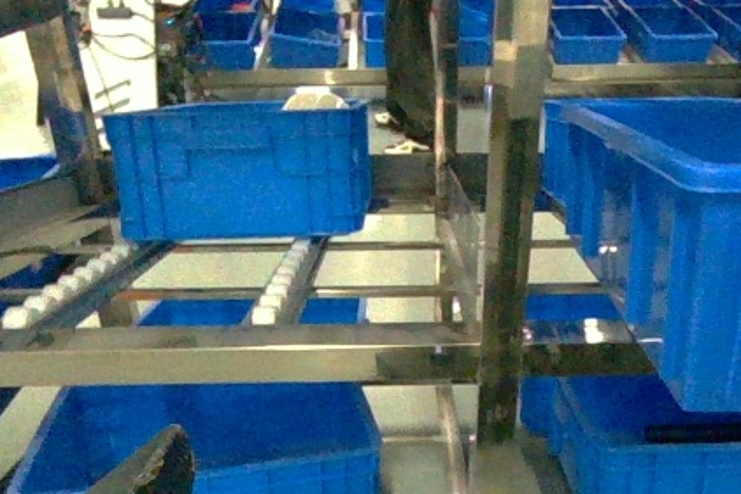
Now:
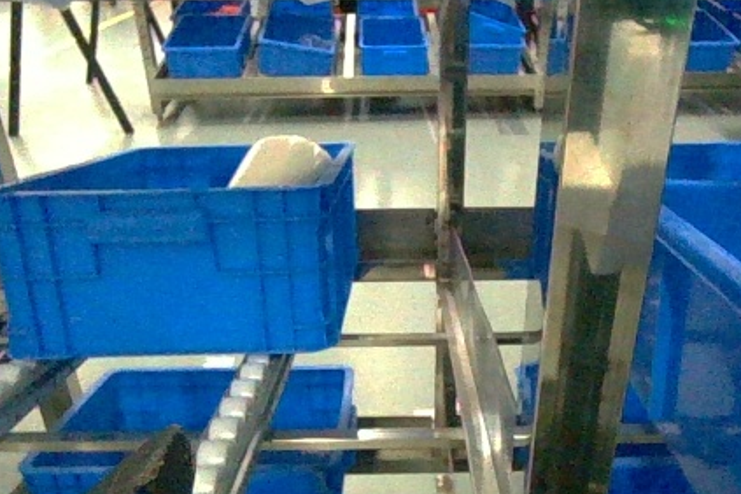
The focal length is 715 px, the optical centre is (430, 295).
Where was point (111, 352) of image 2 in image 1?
[195, 236]
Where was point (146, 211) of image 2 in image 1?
[225, 126]
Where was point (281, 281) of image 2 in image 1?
[320, 180]
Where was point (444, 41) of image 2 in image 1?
[439, 15]
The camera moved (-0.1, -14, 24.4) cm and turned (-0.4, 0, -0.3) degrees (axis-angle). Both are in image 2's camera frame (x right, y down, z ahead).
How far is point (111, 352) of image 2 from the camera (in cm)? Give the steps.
Match in image 1: (195, 236)
Lens distortion: small
Corrected for the turn = (195, 236) rotated by (0.4, 0, 0.3) degrees = (195, 230)
Shift in y = 230 - 352 = -122 px
Pixels from centre = 230 - 295 = -65 px
Depth = (focal length * move down - pixels from centre * move ahead) / shift = (715 * (-14) - (-65) * 24.4) / (-122) = (-10010 - (-1586)) / (-122) = -8424 / (-122) = 69.0 cm
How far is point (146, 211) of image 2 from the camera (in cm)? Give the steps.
Match in image 1: (225, 126)
Lens distortion: small
Corrected for the turn = (225, 126) rotated by (0.4, 0, 0.3) degrees = (226, 120)
Shift in y = 120 - 211 = -91 px
Pixels from centre = 120 - 295 = -175 px
Depth = (focal length * move down - pixels from centre * move ahead) / shift = (715 * (-14) - (-175) * 24.4) / (-91) = (-10010 - (-4270)) / (-91) = -5740 / (-91) = 63.1 cm
